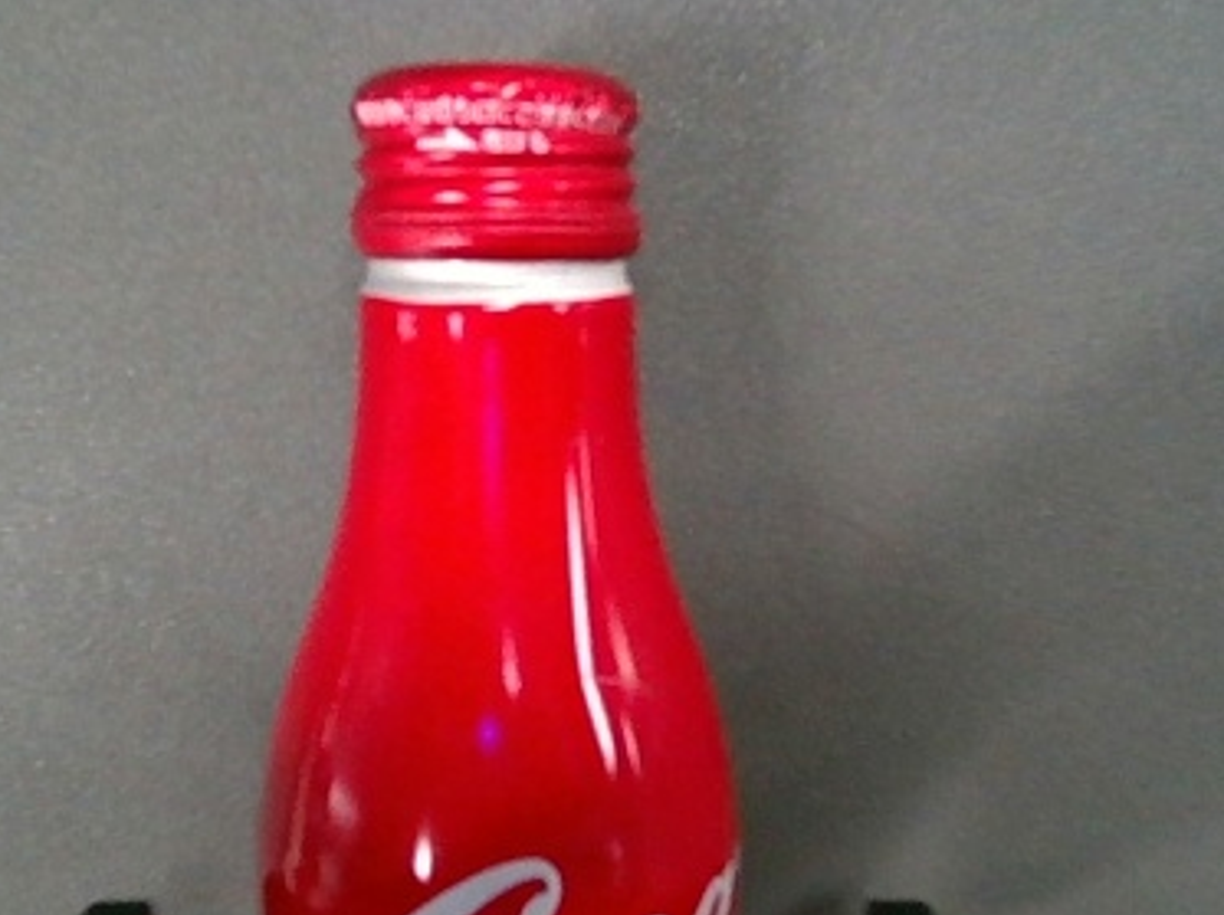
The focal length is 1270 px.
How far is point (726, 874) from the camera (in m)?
0.12
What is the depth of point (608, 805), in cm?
11.2
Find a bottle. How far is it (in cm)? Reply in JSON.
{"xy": [500, 808], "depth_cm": 11.0}
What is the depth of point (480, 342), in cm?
11.0
